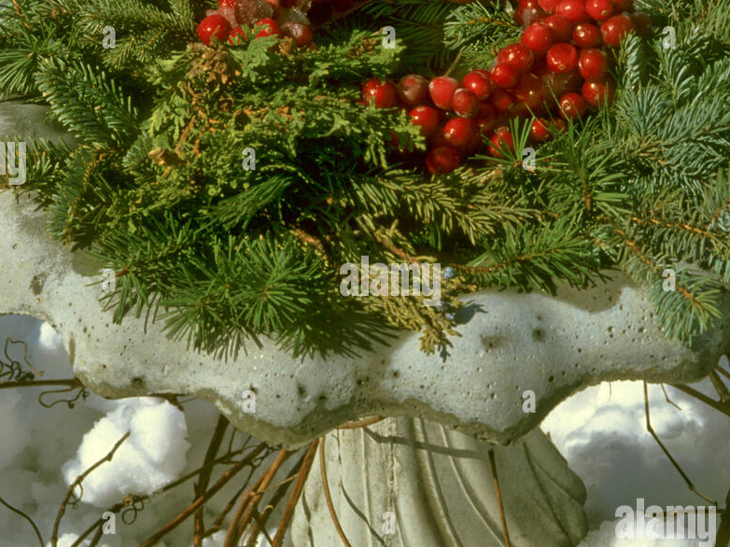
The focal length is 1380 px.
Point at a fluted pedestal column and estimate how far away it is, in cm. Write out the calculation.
Position in the image: (438, 527)
Opposite edges: (292, 527), (585, 527)
Apparent span = 585 - 292 = 293 px
Actual span: about 18.6 cm
Depth = focal length * actual span / apparent span = 1380 * 18.6 / 293 = 87.6 cm
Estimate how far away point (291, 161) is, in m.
0.638
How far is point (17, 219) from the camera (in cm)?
65.5
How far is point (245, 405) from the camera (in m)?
0.610
